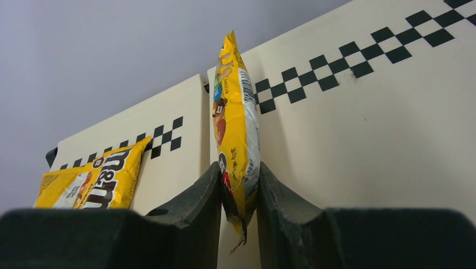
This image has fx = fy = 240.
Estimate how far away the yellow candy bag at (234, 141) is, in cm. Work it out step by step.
Real span ≈ 2.2 cm
Opposite edges: (217, 144), (259, 138)
Apparent span = √((259 - 217)² + (144 - 138)²) = 42 px
Distance from the camera = focal length × real span / apparent span = 240 × 2.2 / 42 = 12.6 cm
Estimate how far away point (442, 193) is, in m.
0.11
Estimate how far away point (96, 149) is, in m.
0.28
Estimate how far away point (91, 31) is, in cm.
32.0
